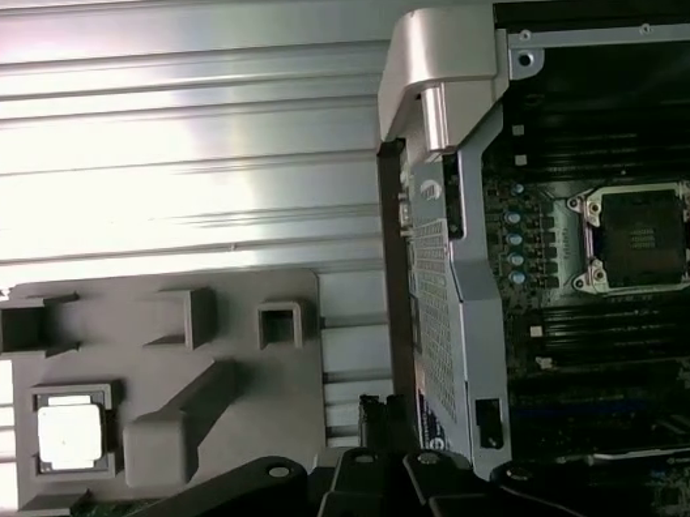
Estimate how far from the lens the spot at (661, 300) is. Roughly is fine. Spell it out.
Thirty-six centimetres.

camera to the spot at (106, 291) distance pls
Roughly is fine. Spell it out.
Thirty-seven centimetres.

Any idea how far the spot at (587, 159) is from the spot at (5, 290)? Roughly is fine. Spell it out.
Forty-three centimetres.

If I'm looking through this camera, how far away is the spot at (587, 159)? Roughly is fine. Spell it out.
Thirty-five centimetres.

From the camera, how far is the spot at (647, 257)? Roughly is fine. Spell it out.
Thirty-five centimetres.

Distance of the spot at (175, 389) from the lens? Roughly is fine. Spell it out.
Thirty-seven centimetres.

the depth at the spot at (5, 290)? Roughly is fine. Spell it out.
Thirty-eight centimetres.

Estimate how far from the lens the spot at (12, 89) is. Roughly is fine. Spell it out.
Thirty-seven centimetres.

